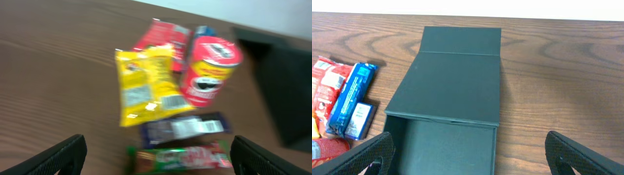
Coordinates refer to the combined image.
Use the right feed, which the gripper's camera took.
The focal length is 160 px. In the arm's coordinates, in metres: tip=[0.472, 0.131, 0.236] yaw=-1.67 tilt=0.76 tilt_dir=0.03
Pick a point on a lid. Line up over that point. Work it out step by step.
Lid: at (453, 83)
Where the gripper would land: (480, 141)
Error right in the picture ≈ -0.053 m
Error up in the picture ≈ 0.115 m
Picture right, in the arm's axes = (cos(yaw), sin(yaw)) = (cos(-1.67), sin(-1.67)) = (-0.099, -0.995)
Picture up, in the arm's axes = (-sin(yaw), cos(yaw)) = (0.995, -0.099)
Move = error right × picture right + error up × picture up = -0.053 × (-0.099, -0.995) + 0.115 × (0.995, -0.099) = (0.120, 0.041) m
Goal = tip + move = (0.472, 0.131) + (0.120, 0.041) = (0.592, 0.172) m
Length of the move = √(0.120² + 0.041²) = 0.127 m
Lined up to begin with (within 0.02 m)? 0.127 ≥ 0.02, so no
